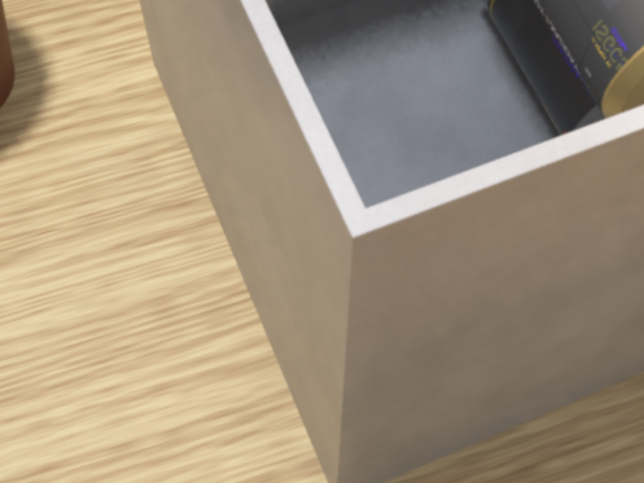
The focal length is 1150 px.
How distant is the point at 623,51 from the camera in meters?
0.324

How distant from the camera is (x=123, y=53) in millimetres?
488

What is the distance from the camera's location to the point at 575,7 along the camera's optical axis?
1.106 ft

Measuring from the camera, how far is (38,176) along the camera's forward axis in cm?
46.2

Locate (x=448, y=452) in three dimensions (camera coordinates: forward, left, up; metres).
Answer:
(0.412, -0.045, -0.075)

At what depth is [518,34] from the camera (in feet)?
1.465

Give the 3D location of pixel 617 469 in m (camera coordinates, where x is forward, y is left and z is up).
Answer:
(0.413, -0.106, -0.082)

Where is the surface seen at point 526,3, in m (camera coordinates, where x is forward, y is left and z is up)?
(0.440, -0.080, 0.093)

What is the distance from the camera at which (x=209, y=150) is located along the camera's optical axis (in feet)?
1.295

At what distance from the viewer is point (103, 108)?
0.476 meters

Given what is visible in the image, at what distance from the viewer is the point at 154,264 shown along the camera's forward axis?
0.446 metres

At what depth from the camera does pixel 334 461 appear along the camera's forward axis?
0.366 m
